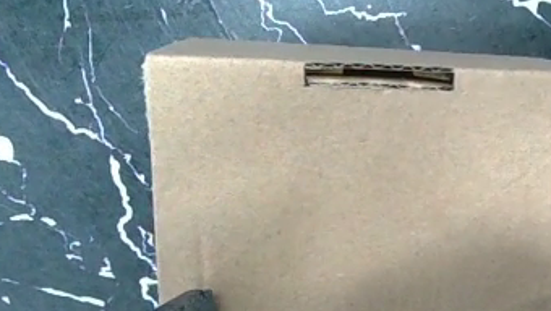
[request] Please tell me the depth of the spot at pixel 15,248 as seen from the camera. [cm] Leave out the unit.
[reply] 20.8
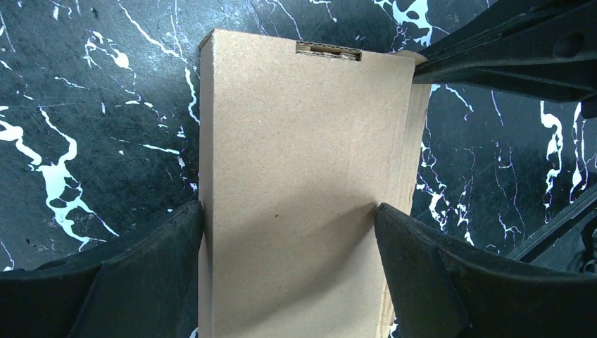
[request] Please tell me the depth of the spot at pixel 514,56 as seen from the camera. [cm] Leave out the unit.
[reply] 11.9
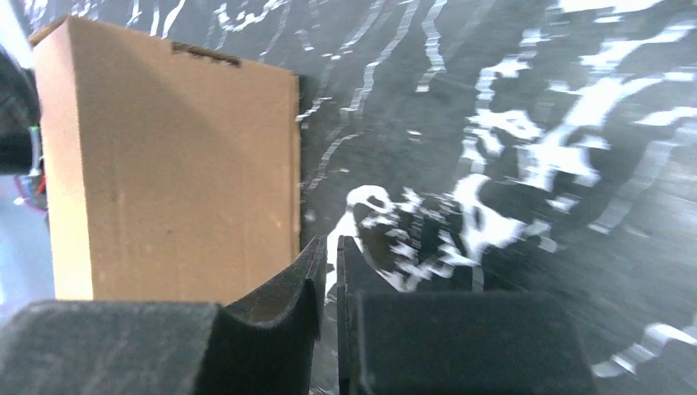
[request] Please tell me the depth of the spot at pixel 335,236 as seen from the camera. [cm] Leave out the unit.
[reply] 17.7
